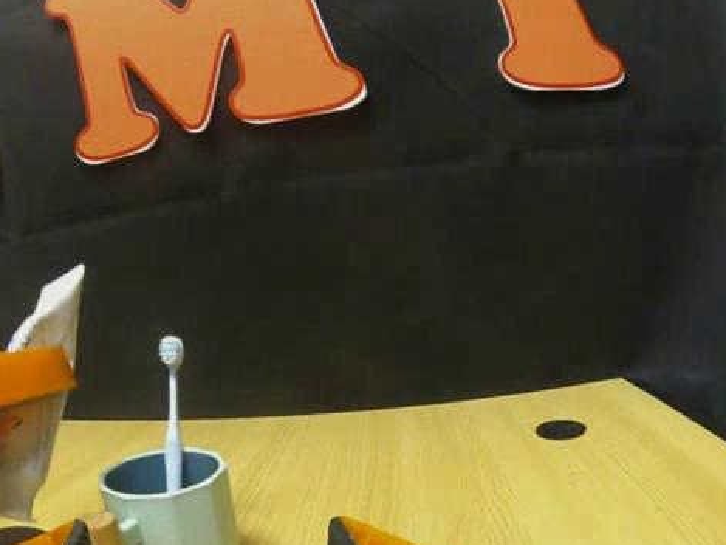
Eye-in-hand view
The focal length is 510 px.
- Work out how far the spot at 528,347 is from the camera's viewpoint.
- 0.572 m
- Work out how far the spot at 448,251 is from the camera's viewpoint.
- 0.547 m
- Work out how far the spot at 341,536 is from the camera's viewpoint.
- 0.134 m
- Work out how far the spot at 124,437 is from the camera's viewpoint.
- 0.557 m
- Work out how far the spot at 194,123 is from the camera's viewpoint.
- 0.520 m
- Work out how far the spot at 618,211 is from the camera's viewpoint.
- 0.512 m
